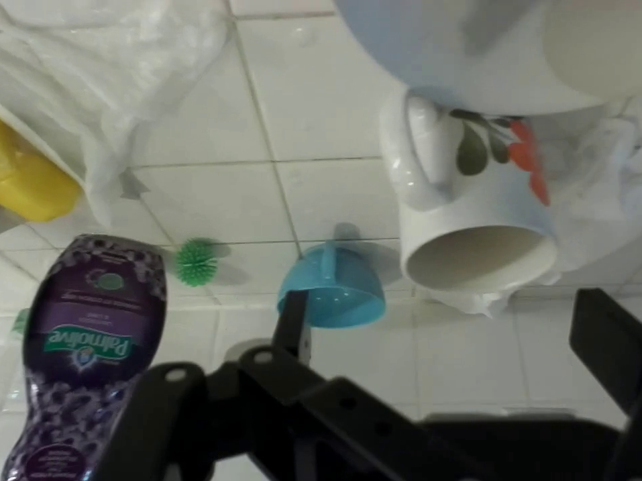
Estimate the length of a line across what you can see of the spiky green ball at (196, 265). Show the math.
Actual span ≈ 4.3 cm
Edge pixels: (196, 239), (196, 286)
Span in pixels = 286 − 239 = 47 px
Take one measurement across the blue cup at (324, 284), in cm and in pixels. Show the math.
Actual span ≈ 9.8 cm
Edge pixels: (290, 268), (384, 314)
Span in pixels = √((384 − 290)² + (314 − 268)²) = 105 px
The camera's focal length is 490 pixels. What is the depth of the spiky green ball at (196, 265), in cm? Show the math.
Distance = focal length × actual span / span in pixels = 490 × 4.3 / 47 = 44.8 cm
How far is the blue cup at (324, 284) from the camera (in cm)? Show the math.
Distance = focal length × actual span / span in pixels = 490 × 9.8 / 105 = 45.7 cm
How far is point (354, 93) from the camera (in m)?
0.29
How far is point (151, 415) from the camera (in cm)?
9.5
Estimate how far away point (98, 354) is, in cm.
39.0
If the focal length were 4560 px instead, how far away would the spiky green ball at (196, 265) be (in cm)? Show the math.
Distance = focal length × actual span / span in pixels = 4560 × 4.3 / 47 = 417.2 cm
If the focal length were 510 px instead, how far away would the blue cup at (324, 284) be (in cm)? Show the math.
Distance = focal length × actual span / span in pixels = 510 × 9.8 / 105 = 47.6 cm
